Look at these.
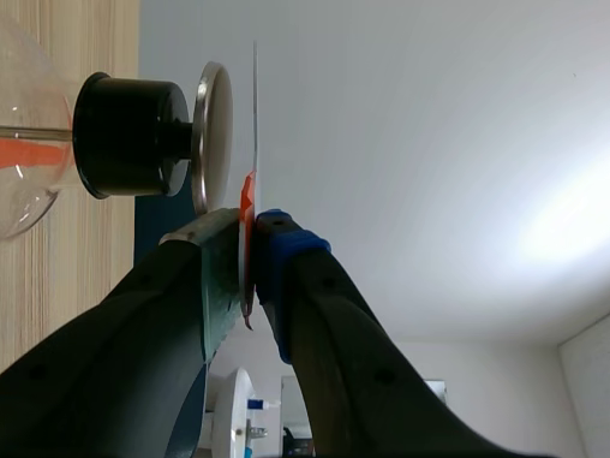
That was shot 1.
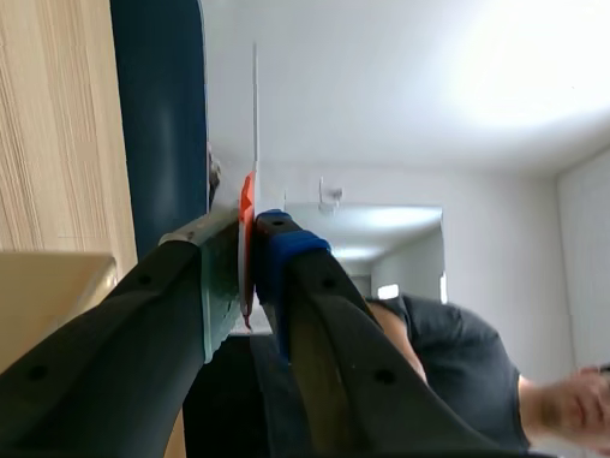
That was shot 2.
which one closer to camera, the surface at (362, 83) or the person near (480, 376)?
The person near (480, 376).
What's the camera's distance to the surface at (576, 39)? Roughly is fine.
About 1.5 m.
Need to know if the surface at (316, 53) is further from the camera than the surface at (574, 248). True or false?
False.
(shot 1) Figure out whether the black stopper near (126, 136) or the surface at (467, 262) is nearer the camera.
The black stopper near (126, 136).
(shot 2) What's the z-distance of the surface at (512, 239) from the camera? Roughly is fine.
About 2.8 m.
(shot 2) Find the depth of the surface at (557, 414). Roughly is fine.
About 1.0 m.
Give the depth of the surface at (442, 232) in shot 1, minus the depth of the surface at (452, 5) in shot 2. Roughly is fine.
0.4 m.
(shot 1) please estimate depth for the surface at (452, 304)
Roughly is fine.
About 2.4 m.
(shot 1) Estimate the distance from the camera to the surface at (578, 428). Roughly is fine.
About 2.6 m.
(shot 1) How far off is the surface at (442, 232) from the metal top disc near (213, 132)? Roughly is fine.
About 1.7 m.
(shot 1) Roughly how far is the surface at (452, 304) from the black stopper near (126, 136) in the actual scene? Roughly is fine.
About 2.4 m.
